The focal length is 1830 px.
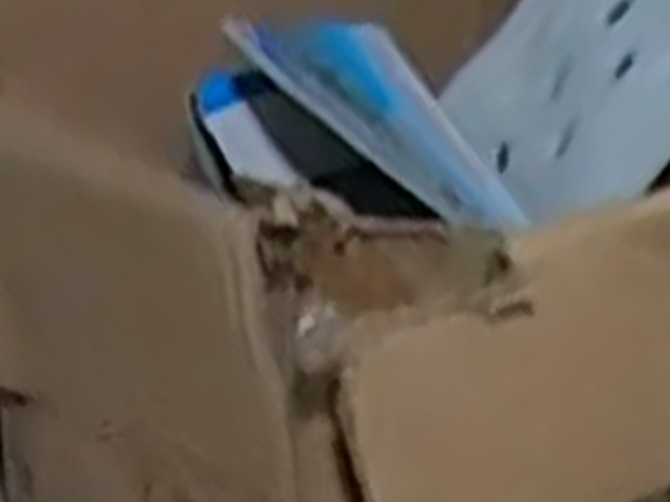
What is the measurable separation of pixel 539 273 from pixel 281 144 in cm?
23.6

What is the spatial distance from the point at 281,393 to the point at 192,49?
1.250 ft

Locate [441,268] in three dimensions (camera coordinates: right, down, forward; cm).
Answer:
(4.1, 0.7, 70.1)

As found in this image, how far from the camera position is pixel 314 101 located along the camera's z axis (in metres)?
0.800

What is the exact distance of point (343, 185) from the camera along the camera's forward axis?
2.971 ft

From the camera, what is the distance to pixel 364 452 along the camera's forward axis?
0.693 meters

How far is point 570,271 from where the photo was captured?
27.59 inches

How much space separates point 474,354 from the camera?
694 millimetres

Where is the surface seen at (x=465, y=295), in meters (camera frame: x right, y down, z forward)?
(0.049, 0.017, 0.686)

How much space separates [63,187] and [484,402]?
25.8 centimetres

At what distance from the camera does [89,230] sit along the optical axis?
85.4 centimetres

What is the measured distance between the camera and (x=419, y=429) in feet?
2.294

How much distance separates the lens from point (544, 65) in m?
0.929

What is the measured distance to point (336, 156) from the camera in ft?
2.968

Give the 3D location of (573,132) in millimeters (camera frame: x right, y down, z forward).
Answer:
(116, -58, 890)
